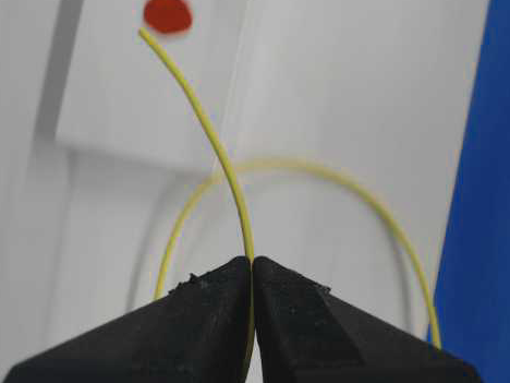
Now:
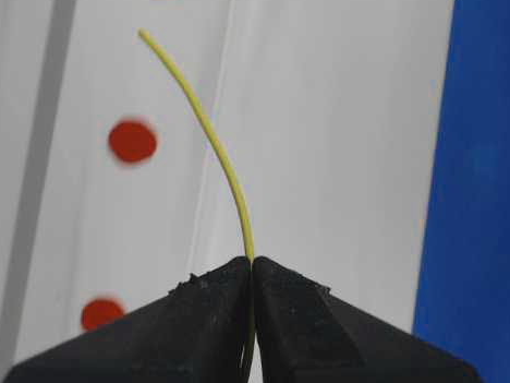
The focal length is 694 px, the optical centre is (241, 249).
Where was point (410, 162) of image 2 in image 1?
out of view
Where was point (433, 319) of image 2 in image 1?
[484, 82]
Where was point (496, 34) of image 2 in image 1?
out of view
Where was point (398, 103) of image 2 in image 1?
out of view
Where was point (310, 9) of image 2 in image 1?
out of view
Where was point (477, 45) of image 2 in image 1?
out of view
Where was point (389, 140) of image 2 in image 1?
out of view
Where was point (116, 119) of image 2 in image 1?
out of view
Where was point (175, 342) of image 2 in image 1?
on the gripper
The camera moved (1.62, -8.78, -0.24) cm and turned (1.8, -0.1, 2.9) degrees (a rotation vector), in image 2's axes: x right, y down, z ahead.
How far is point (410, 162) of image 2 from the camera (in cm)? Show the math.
In image 1: out of view, so can't triangulate
Depth by eye ~ 27.1 cm
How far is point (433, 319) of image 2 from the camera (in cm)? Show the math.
In image 1: (484, 82)
Lens distortion: small
With the camera's turn undone = (484, 82) rotated by (-1.8, 0.1, -2.9) degrees = (475, 93)
Disparity in y = 93 - 319 = -226 px
Pixels from centre = 93 - 249 = -156 px
Depth = (focal length * move down - pixels from centre * move ahead) / disparity = (694 * (-8.78) - (-156) * (-0.24)) / (-226) = (-6093.32 - 37.44) / (-226) = -6130.76 / (-226) = 27.1 cm
